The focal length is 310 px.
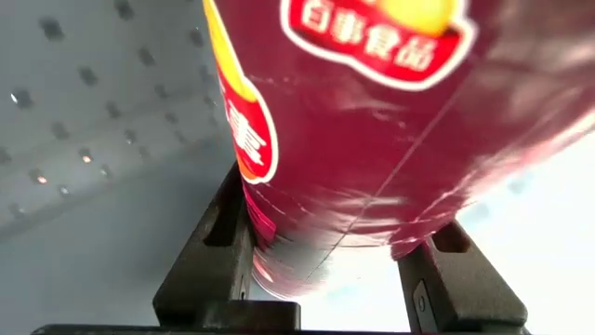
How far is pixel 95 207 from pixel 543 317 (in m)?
0.28

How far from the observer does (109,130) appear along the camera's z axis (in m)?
0.16

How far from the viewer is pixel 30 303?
153 millimetres

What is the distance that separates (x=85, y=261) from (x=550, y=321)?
280mm

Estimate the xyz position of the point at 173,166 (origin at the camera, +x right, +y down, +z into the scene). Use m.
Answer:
(-0.073, -0.003, 0.186)

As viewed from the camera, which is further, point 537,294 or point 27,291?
point 537,294

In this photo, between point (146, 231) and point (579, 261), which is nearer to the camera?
point (146, 231)

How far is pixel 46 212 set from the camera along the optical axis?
6.32 inches

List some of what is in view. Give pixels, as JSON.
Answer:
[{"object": "chips can", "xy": [373, 140]}]

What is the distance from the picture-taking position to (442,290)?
0.07 metres

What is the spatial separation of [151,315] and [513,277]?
222mm

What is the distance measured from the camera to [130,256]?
0.550 ft

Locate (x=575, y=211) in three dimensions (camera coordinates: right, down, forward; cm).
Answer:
(21.1, 3.0, 22.7)

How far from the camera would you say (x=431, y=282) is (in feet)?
0.26

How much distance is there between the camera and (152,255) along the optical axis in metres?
0.17

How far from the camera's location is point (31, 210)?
0.511ft

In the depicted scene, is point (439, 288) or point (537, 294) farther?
point (537, 294)
